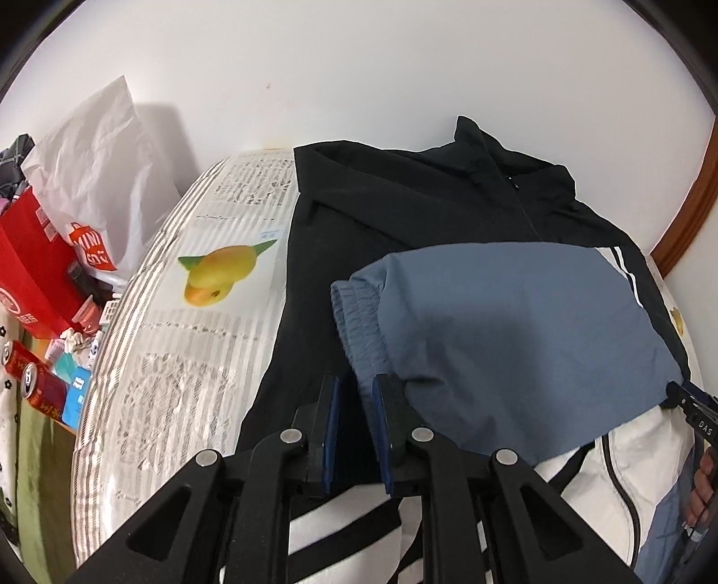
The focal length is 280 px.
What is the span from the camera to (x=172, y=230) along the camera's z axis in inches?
8.21

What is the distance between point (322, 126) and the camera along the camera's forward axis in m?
0.281

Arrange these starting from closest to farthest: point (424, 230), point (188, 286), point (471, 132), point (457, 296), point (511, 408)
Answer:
point (511, 408) < point (457, 296) < point (188, 286) < point (424, 230) < point (471, 132)

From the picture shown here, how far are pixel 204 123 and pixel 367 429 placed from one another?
0.391 m

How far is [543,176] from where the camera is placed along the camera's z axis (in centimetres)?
28.6

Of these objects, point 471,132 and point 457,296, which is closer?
point 457,296

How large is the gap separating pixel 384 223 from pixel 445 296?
8.1 centimetres

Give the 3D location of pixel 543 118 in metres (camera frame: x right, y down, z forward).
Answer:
(0.254, -0.258, 0.234)

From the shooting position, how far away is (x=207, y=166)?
31.5 cm

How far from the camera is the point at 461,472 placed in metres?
0.057

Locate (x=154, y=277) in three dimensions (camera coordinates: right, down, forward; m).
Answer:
(-0.160, -0.026, 0.177)

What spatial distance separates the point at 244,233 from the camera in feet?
0.676

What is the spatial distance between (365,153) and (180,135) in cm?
27.1

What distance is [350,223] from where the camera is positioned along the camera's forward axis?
19.4 cm

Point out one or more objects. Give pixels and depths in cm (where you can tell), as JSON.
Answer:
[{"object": "white bag", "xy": [98, 179]}, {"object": "bed sheet", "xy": [197, 341], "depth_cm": 15.1}, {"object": "elastic cuff", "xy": [359, 328], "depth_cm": 13.4}, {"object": "red box", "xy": [32, 269]}]

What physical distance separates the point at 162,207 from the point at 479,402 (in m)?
0.415

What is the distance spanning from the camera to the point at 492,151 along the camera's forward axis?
273mm

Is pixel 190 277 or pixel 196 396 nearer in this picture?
pixel 196 396
